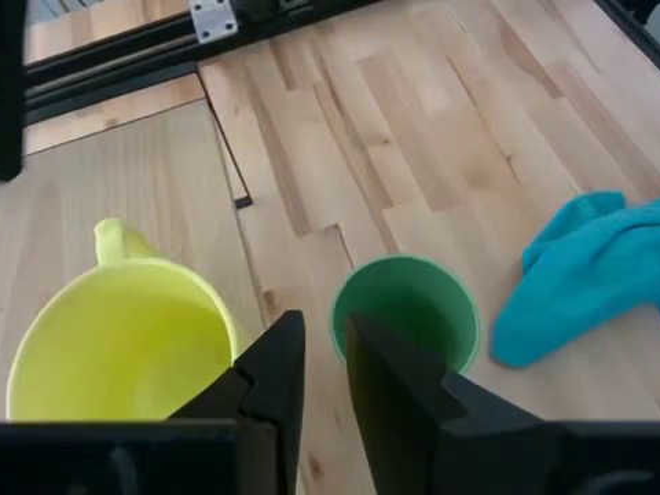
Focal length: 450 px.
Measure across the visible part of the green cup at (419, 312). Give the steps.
Real span: about 8.6 cm
Endpoints: (334, 302), (479, 319)
Apparent span = sqrt((479 - 334)^2 + (319 - 302)^2) = 146 px
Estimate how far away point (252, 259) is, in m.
0.43
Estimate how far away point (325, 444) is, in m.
0.35
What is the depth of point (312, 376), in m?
0.38
